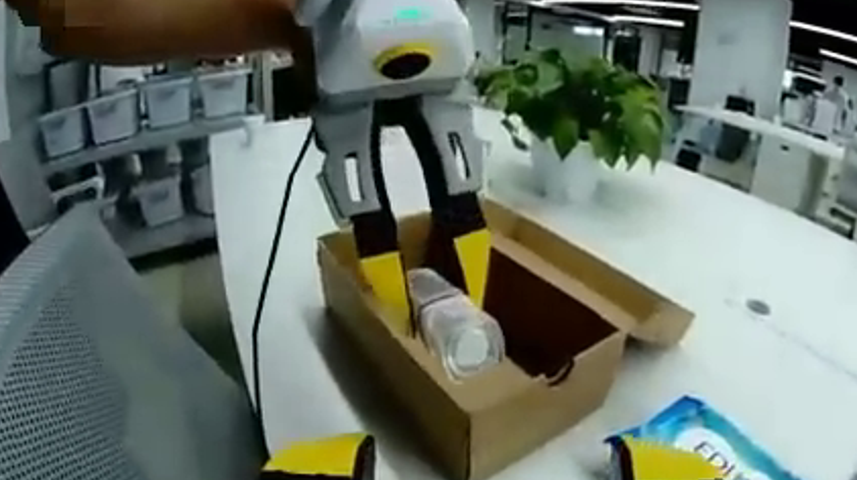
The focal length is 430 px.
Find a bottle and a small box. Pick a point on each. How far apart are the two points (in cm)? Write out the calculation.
Bottle: pixel (459, 332), depth ≈ 17.8 cm
Small box: pixel (169, 92), depth ≈ 169.6 cm
Offset in the image plane ≈ 183.9 cm
Depth offset = 169.6 − 17.8 = 151.8 cm
Straight-line distance = √(offset in the image plane² + depth offset²) = √(183.9² + 151.8²) = 238.5 cm
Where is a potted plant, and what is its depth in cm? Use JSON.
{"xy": [595, 114], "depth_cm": 73.8}
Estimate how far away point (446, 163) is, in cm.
22.5
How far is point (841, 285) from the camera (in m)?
0.591
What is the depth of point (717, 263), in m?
0.643
